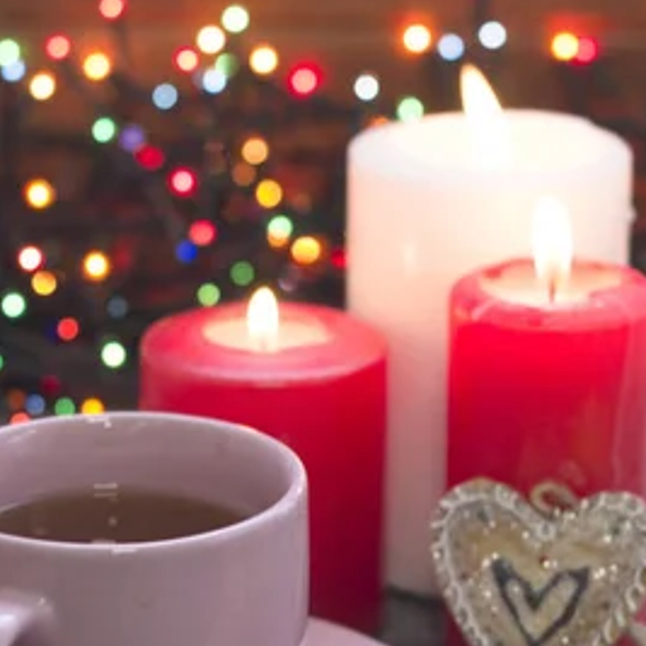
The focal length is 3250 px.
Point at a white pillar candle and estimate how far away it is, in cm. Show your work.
Location: (446, 238)
Opposite edges: (388, 577), (509, 112)
Apparent size = √((509 − 388)² + (577 − 112)²) = 480 px
True size ≈ 13.0 cm
Distance = focal length × true size ÷ apparent size = 3250 × 13.0 ÷ 480 = 88.0 cm
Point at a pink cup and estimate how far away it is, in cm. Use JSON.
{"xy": [110, 608], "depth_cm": 70.5}
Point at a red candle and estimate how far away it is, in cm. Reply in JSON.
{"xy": [557, 385], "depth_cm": 81.8}
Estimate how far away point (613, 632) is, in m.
0.81
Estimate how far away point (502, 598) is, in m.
0.82
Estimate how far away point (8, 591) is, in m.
0.71
